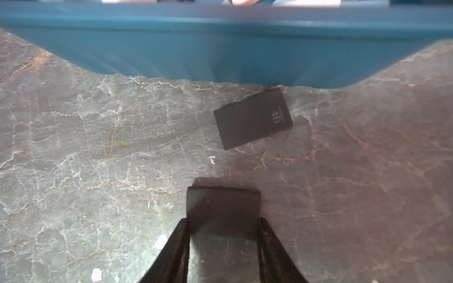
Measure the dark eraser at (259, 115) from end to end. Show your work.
True size: about 4.4 cm
Edges: (218, 129), (287, 106)
Apparent size = sqrt((287 - 218)^2 + (129 - 106)^2) = 73 px
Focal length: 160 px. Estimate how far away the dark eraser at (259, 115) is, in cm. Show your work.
Depth = focal length * true size / apparent size = 160 * 4.4 / 73 = 9.6 cm
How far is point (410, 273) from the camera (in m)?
0.088
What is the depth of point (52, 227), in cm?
11.1
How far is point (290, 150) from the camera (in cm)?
10.2
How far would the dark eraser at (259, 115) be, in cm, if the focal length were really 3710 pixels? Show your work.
Depth = focal length * true size / apparent size = 3710 * 4.4 / 73 = 223.6 cm
